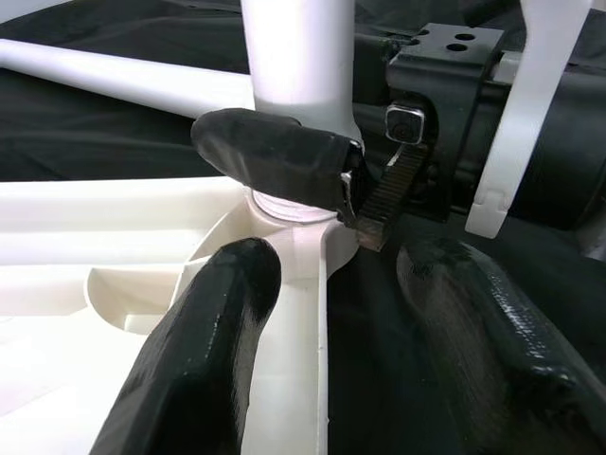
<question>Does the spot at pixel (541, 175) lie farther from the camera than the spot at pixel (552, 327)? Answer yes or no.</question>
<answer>yes</answer>
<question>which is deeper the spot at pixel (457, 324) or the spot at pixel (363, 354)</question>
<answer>the spot at pixel (363, 354)</answer>
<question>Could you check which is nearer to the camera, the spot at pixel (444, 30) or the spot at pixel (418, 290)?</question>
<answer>the spot at pixel (418, 290)</answer>
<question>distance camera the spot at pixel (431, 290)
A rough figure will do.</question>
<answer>83 mm</answer>
